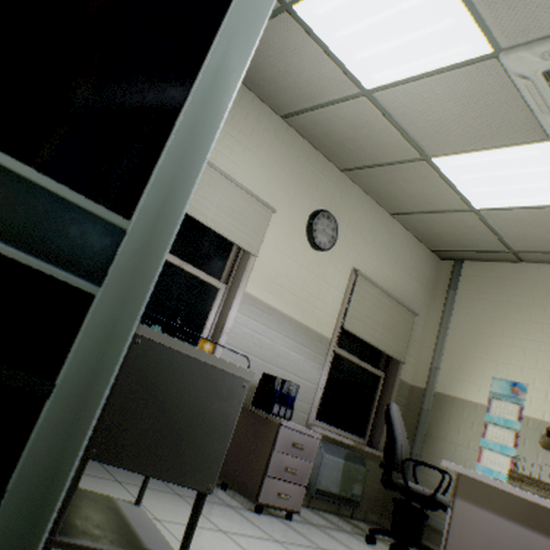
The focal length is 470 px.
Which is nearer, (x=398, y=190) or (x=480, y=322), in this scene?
(x=398, y=190)

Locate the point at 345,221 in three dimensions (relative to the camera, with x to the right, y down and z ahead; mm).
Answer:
(751, -622, 5277)

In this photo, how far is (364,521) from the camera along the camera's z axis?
5.70 meters

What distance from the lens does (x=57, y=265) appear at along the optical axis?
65 centimetres

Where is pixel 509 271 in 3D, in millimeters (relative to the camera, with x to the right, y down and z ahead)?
(2729, -99, 6011)

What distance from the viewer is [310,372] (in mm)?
4998

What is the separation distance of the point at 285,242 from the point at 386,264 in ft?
5.57

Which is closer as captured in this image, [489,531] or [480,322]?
[489,531]

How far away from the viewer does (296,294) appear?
479 centimetres

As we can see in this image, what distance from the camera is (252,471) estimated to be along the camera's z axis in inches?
155

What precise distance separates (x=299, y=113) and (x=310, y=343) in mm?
2296

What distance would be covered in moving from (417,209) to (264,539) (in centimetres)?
369

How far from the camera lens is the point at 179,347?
62.1 inches

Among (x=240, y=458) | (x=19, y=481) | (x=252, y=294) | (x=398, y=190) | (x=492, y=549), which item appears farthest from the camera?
(x=398, y=190)

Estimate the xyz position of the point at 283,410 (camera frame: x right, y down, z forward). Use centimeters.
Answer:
(4, 114, 427)

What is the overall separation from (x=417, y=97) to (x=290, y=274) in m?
1.97

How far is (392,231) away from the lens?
19.3 ft

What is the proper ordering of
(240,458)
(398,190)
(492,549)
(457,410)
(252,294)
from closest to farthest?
(492,549), (240,458), (252,294), (398,190), (457,410)

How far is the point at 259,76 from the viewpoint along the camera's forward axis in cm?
396

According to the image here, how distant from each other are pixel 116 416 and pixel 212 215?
2662 mm

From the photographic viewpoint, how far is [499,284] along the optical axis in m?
6.03

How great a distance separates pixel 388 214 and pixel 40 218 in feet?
18.0

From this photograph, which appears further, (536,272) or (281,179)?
(536,272)
